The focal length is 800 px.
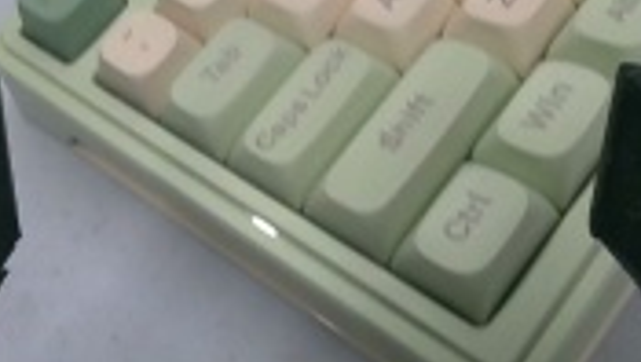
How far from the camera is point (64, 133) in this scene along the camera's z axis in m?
0.190

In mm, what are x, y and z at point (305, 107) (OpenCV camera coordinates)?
(-3, -13, 143)

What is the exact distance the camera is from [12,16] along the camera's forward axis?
180 mm

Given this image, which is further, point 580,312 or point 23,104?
point 23,104

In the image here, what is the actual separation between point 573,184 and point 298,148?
46mm

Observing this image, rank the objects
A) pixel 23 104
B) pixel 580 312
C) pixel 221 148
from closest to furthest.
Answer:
1. pixel 580 312
2. pixel 221 148
3. pixel 23 104

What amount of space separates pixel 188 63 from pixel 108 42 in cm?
1.7

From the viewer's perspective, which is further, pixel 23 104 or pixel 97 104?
pixel 23 104

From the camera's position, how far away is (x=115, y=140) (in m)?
0.159

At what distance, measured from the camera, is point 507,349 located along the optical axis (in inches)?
4.82

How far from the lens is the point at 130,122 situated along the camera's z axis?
0.518ft

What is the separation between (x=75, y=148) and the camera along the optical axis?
0.193 metres

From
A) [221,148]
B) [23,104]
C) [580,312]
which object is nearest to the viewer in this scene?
[580,312]

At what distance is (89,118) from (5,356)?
0.056 metres

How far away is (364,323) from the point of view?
0.132m

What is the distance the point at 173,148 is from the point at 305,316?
4.2 centimetres

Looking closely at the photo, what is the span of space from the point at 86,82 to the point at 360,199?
0.070 m

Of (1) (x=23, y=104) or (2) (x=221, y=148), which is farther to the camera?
(1) (x=23, y=104)

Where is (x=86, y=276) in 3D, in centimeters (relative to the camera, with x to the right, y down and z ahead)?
(-5.3, 2.1, 17.6)

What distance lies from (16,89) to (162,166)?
54mm

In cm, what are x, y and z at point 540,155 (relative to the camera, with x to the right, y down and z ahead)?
(3.4, -0.4, 12.8)

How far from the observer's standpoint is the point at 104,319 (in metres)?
0.169

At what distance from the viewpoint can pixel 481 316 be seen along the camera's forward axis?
0.413 ft
